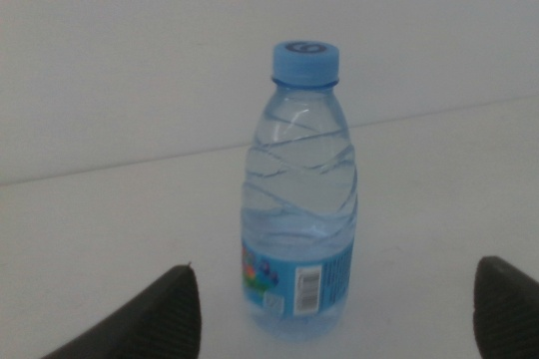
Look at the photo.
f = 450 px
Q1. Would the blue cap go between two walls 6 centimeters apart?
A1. yes

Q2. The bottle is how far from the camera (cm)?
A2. around 24.1 centimeters

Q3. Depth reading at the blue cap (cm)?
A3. around 20.0 centimeters

